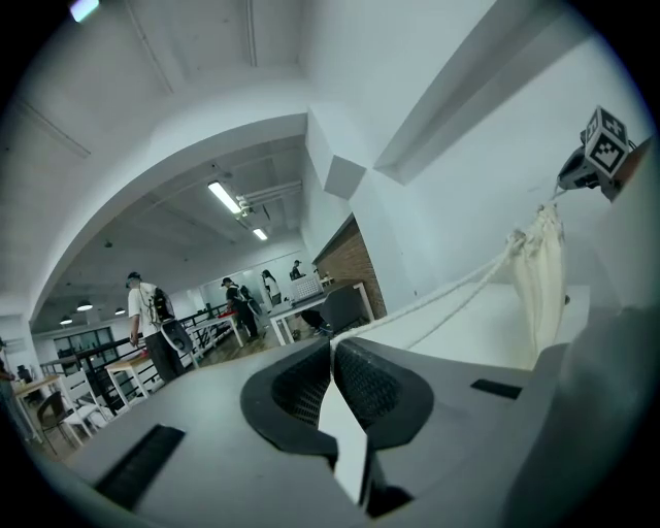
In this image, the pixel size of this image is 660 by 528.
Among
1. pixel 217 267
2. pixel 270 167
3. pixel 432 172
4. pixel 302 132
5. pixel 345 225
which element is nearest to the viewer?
pixel 432 172

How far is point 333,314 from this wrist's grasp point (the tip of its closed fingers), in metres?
1.50

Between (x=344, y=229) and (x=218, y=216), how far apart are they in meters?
4.12

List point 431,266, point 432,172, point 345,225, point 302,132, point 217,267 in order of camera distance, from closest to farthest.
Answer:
point 432,172, point 431,266, point 302,132, point 345,225, point 217,267

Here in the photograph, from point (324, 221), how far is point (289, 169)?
1642mm

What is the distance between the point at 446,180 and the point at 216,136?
150.0cm

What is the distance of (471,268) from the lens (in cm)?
59.3

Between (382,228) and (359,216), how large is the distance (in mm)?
294

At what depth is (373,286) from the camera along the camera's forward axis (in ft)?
6.00

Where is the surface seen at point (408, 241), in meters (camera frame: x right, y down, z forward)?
(0.439, -0.108, 0.812)

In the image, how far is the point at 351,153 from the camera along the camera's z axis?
81.9 centimetres

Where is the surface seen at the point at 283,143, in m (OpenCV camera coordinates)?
(-0.818, -2.069, 2.318)

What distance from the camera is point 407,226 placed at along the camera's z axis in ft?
2.69

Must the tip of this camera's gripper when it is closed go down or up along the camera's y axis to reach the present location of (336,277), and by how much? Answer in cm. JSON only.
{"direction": "down", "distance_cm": 33.5}

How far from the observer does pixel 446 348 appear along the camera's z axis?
0.31 meters

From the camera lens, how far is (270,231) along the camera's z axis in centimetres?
521.3

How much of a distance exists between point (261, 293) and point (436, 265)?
5.24 meters

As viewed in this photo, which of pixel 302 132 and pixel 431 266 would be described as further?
pixel 302 132

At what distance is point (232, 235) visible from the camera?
494.7cm

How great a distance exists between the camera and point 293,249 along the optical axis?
5.31 m

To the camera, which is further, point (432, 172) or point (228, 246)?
point (228, 246)

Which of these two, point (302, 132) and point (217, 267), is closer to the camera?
point (302, 132)

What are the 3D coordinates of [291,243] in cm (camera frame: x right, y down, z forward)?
(-132.9, -60.6, 532.3)

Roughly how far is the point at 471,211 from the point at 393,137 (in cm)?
48.4

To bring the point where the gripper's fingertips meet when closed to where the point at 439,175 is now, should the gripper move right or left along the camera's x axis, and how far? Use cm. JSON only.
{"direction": "right", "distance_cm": 52.1}

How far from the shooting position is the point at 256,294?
5012mm

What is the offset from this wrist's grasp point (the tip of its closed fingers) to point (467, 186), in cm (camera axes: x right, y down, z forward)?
(57.3, -37.1, 38.6)
